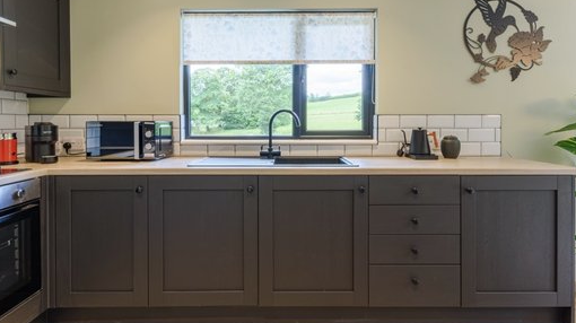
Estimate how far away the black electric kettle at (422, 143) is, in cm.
234.0
